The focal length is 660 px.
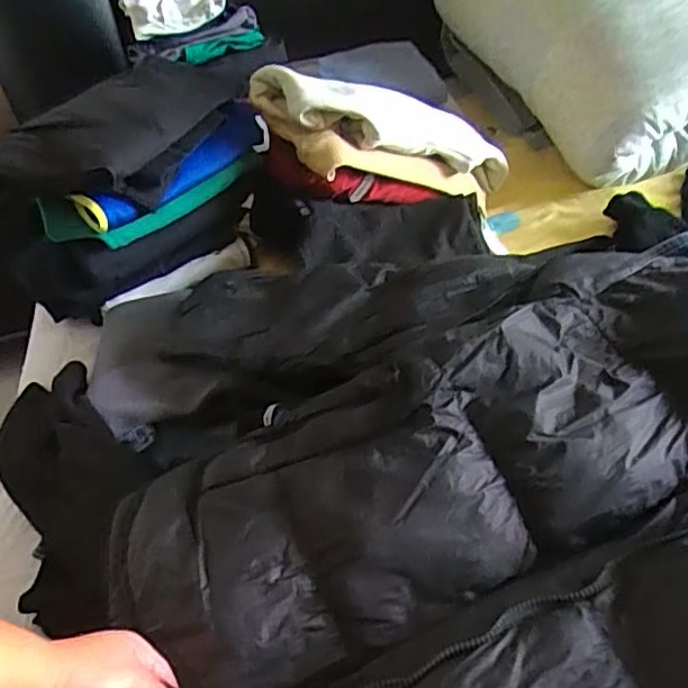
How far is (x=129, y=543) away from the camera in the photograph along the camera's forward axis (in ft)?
1.741

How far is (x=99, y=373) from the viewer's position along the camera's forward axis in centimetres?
79.7

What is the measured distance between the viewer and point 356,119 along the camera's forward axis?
840mm

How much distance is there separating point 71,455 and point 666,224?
32.44 inches

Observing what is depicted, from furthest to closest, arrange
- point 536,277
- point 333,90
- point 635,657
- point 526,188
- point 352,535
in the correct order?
point 526,188, point 333,90, point 536,277, point 352,535, point 635,657

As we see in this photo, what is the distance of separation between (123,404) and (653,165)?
84.7 cm

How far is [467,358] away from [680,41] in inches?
27.05

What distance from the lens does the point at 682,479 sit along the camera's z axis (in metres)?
0.490

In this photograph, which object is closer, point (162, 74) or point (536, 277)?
point (536, 277)

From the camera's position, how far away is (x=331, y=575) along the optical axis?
0.477 metres

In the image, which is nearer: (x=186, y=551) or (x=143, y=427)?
(x=186, y=551)

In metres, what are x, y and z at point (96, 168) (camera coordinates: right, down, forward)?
(-0.298, -0.211, 0.795)

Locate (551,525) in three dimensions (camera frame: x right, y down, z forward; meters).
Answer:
(0.149, 0.131, 0.477)

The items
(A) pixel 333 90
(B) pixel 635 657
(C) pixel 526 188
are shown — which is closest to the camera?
(B) pixel 635 657

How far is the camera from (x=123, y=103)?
85.6cm

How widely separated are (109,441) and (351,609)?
0.378 metres

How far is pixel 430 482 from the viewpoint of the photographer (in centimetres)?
48.0

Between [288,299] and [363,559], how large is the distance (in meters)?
0.349

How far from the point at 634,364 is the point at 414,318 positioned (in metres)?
0.200

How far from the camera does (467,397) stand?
51.3 cm

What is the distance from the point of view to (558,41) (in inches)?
38.38

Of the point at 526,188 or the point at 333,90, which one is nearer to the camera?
the point at 333,90

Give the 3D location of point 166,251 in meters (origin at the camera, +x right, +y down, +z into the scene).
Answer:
(-0.249, -0.130, 0.929)
